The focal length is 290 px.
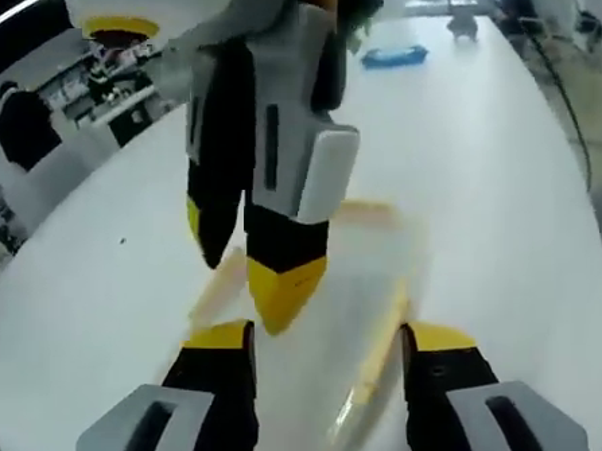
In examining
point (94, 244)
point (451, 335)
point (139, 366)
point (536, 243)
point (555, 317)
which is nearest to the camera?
point (451, 335)

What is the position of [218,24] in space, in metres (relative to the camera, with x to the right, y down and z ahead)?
(-0.026, -0.059, 0.067)

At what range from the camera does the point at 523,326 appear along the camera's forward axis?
0.147 m

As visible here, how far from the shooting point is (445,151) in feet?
1.023

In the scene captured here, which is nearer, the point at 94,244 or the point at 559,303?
the point at 559,303

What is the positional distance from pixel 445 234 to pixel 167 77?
7.127ft

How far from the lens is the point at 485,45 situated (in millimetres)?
627

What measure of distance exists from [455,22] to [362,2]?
102.0 centimetres

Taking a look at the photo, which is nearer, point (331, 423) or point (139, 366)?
point (331, 423)

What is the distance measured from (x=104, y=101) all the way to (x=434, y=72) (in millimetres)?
3867

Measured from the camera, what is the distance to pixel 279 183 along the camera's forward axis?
88 mm

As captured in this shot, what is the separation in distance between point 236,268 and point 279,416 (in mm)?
153

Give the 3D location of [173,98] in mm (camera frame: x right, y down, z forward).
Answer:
(-903, -834, 1677)

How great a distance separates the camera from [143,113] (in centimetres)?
301.1

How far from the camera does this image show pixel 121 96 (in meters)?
2.904

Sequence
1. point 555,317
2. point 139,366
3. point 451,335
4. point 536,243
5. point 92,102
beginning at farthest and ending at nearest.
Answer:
point 92,102 → point 139,366 → point 536,243 → point 555,317 → point 451,335

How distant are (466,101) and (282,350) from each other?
0.460 m

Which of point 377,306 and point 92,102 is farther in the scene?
point 92,102

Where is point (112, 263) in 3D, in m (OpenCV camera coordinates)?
(-0.280, 0.064, 0.353)

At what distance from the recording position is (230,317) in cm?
24.0

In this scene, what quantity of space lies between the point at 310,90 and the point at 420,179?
25.3 cm

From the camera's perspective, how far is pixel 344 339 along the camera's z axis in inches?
7.74

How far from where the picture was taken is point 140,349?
0.234 meters
